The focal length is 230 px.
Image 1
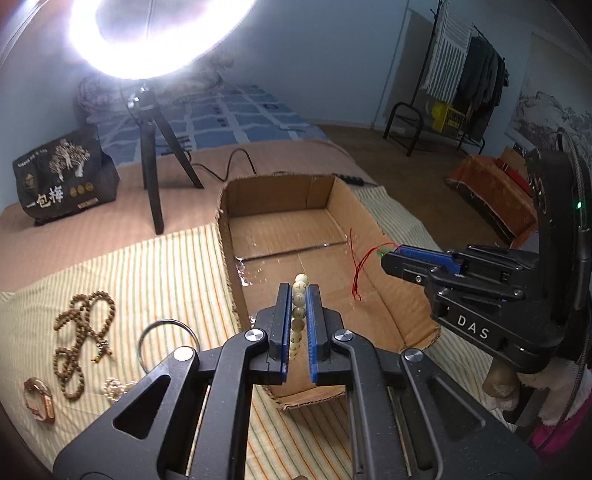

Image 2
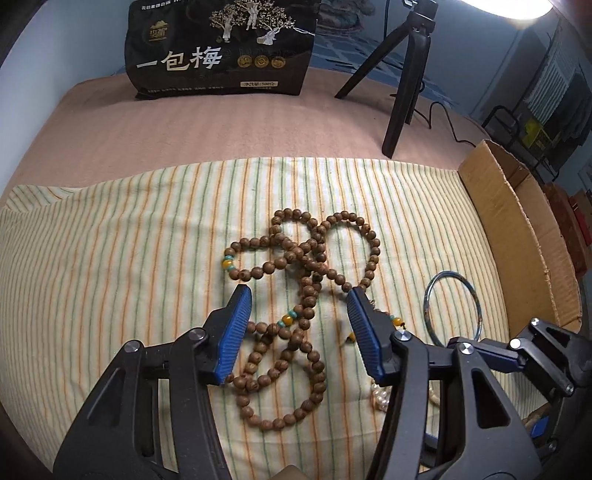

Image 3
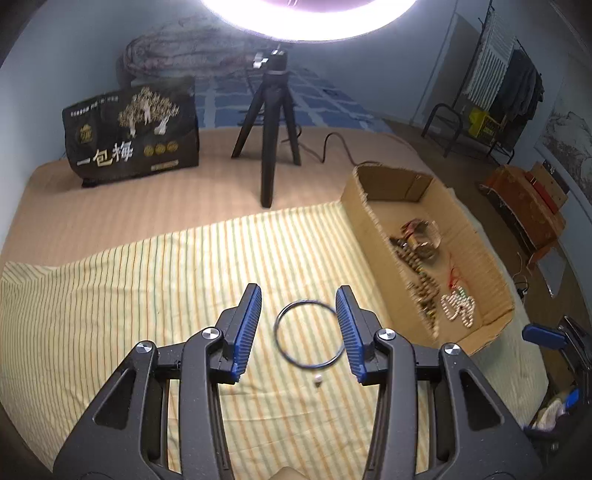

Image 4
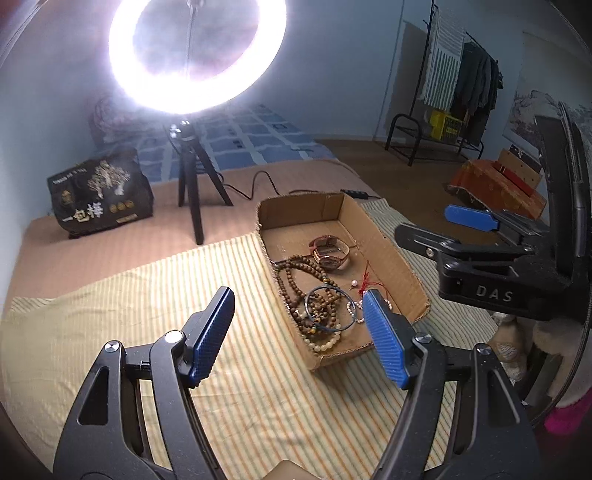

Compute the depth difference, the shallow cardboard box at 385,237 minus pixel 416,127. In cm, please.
around -159.0 cm
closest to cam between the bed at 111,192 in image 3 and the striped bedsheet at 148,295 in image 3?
the striped bedsheet
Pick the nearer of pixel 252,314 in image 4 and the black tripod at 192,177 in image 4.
pixel 252,314 in image 4
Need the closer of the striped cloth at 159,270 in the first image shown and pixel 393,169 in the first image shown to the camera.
the striped cloth at 159,270 in the first image shown
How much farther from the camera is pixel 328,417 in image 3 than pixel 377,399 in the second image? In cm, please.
4.8 cm
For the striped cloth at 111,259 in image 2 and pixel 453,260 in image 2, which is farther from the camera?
pixel 453,260 in image 2
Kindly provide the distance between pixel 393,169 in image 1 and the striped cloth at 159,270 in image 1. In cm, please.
around 146.6 cm
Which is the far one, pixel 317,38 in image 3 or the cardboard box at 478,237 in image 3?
the cardboard box at 478,237 in image 3
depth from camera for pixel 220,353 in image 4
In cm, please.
around 23.5 cm
